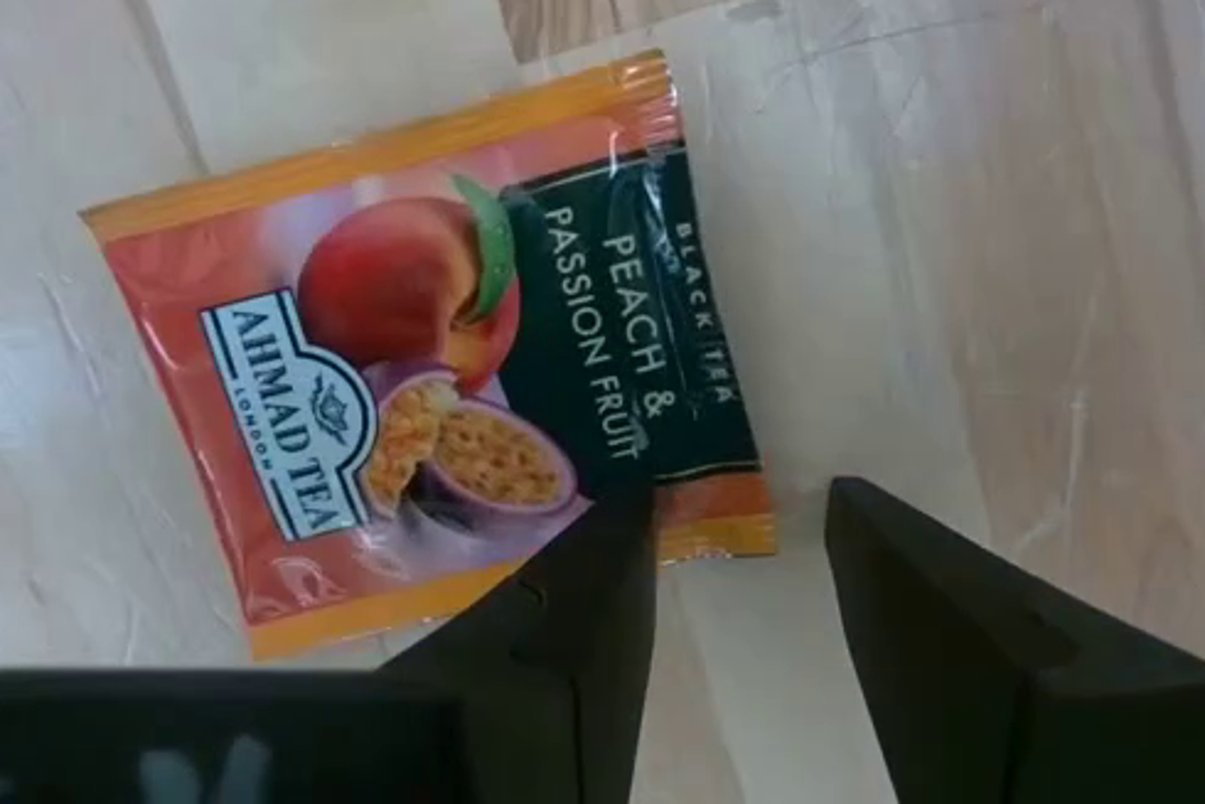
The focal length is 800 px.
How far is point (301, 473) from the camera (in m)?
0.107
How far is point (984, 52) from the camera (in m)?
0.101
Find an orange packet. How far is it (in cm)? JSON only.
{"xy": [416, 296], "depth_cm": 10.3}
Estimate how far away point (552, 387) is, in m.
0.105
